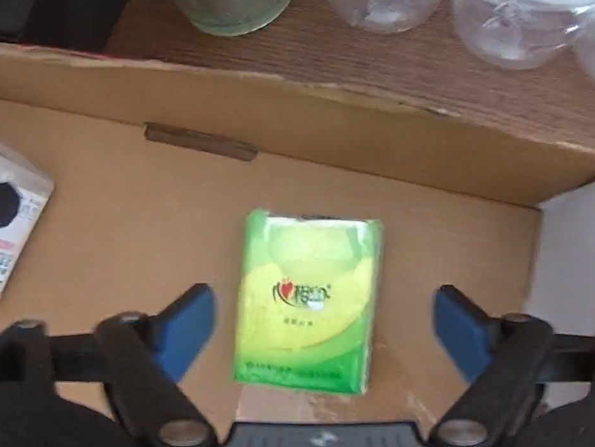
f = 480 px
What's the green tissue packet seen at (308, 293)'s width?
50 mm

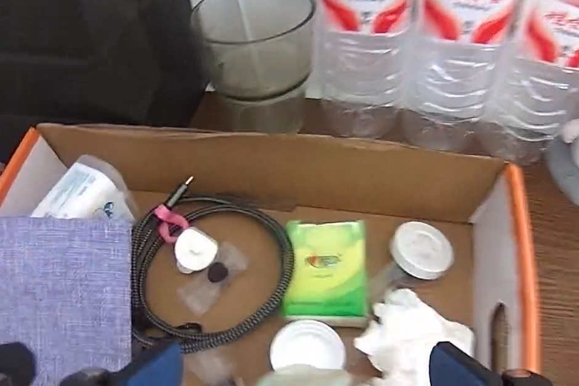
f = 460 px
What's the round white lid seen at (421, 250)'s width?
42 mm

